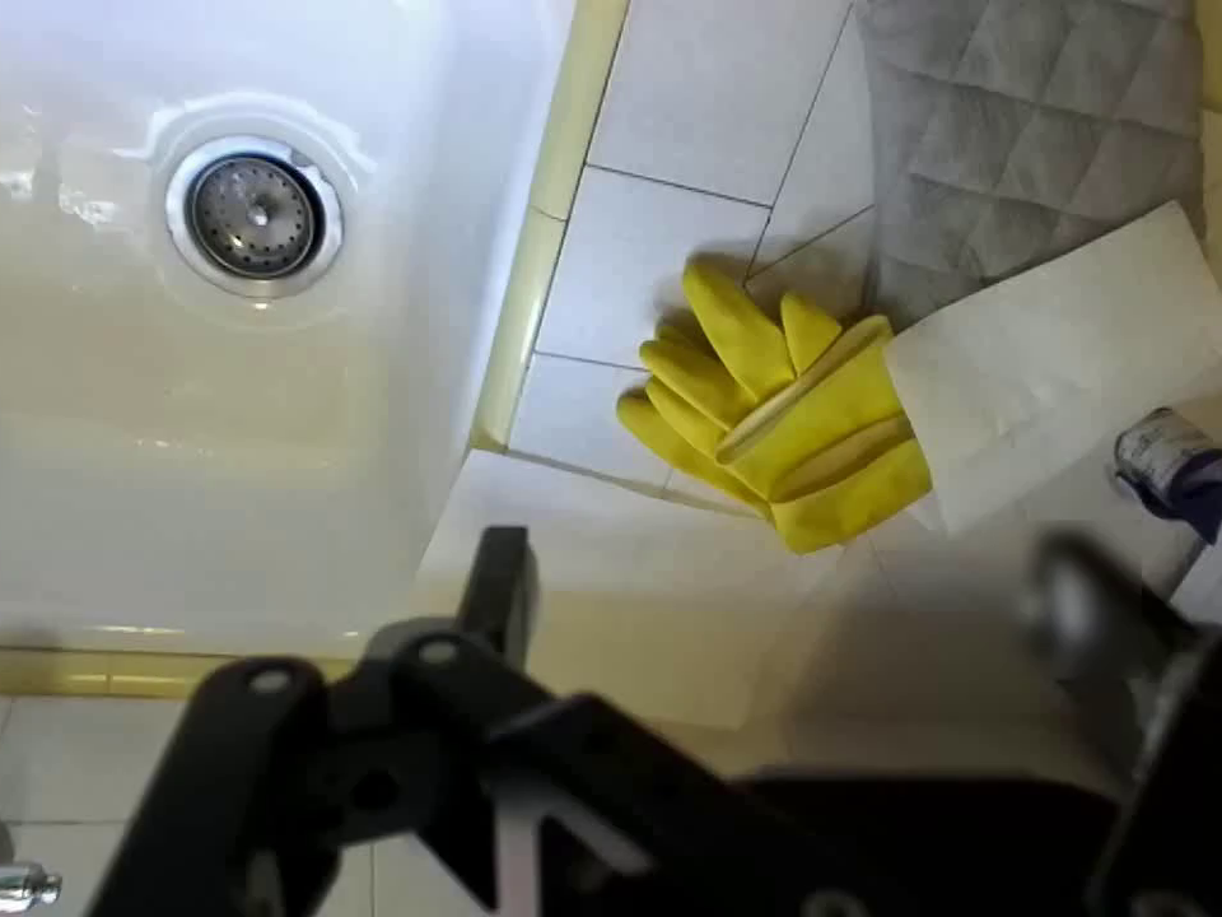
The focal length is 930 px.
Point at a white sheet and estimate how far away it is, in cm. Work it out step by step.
Pixel: (1055, 357)
Edge pixels: (918, 438), (1218, 288)
Size in pixels = sqrt((1218 - 918)^2 + (438 - 288)^2) = 335 px
Real size ≈ 18.7 cm
Distance from the camera = focal length * real size / size in pixels = 930 * 18.7 / 335 = 51.9 cm
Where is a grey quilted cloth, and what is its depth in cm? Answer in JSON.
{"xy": [1031, 139], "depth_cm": 47.5}
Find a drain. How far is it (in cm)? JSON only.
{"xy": [256, 215], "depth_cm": 63.3}
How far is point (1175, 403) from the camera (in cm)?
63.6
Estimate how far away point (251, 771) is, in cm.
9.2
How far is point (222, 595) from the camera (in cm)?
63.5
